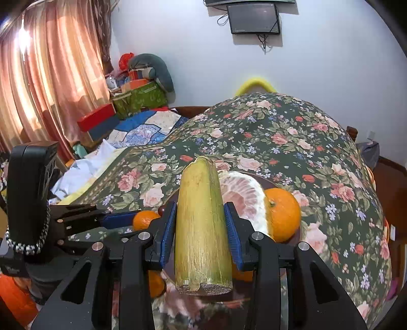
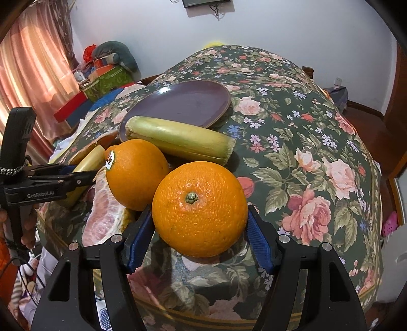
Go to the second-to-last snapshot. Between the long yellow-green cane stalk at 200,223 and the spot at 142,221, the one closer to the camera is the long yellow-green cane stalk at 200,223.
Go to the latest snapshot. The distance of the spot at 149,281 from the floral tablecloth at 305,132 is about 9.8 in.
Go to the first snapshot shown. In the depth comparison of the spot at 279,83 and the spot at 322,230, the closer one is the spot at 322,230.
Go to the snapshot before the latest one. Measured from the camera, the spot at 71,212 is 5.1 in away.
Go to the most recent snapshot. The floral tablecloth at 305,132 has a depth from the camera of 7.1 in.
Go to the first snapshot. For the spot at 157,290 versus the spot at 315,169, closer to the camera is the spot at 157,290.
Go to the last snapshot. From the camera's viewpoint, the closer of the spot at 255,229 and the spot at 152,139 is the spot at 255,229.
